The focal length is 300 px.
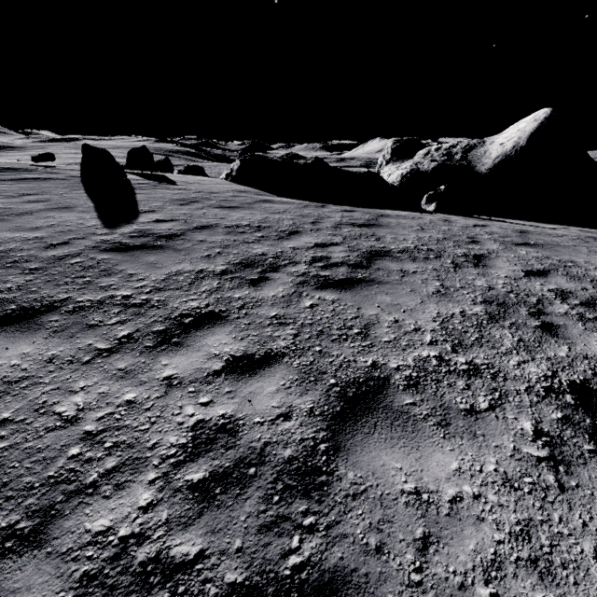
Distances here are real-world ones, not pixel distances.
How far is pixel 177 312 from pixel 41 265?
116 inches

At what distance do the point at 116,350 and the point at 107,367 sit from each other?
0.87 ft

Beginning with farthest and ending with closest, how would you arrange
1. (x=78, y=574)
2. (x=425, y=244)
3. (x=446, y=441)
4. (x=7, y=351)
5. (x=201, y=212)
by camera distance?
(x=201, y=212) → (x=425, y=244) → (x=7, y=351) → (x=446, y=441) → (x=78, y=574)

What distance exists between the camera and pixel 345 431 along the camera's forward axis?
2.43 metres

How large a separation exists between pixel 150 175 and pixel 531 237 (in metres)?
16.2

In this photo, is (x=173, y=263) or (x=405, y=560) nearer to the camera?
(x=405, y=560)

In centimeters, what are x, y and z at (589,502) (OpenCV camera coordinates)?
(196, 138, 202)

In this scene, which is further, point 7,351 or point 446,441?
point 7,351

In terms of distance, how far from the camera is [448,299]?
4.56 m

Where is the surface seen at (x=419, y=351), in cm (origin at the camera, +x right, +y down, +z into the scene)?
(138, 60, 341)

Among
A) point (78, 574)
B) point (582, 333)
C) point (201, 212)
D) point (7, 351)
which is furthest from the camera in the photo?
point (201, 212)

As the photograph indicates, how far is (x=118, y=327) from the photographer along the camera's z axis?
139 inches

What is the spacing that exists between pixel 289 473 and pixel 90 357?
235cm

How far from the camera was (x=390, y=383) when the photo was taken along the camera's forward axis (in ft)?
9.60

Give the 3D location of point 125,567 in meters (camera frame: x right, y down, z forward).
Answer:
(-0.94, 1.45, 1.61)

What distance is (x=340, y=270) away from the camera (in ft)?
17.7

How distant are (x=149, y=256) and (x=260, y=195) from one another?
818 centimetres

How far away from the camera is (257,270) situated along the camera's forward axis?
5219 millimetres

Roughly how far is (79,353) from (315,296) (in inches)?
116

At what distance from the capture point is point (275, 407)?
2609mm

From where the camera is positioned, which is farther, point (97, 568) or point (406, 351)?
point (406, 351)

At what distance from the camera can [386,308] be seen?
4.25 m

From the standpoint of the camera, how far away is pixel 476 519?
1897 millimetres
